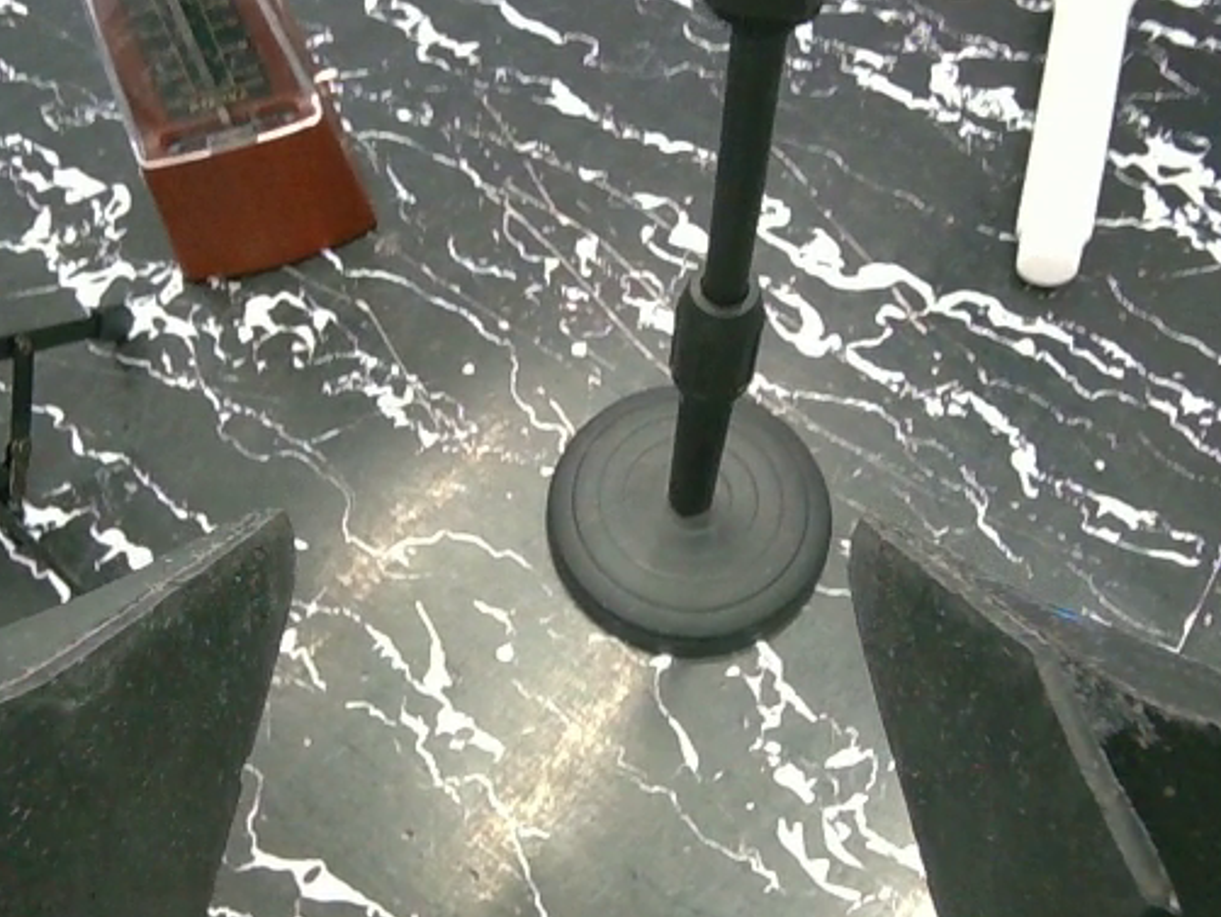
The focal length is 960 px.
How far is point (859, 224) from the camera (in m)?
0.447
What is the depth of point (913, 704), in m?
0.123
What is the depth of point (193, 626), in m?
0.111
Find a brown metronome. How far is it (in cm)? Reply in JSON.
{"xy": [237, 132], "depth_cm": 39.5}
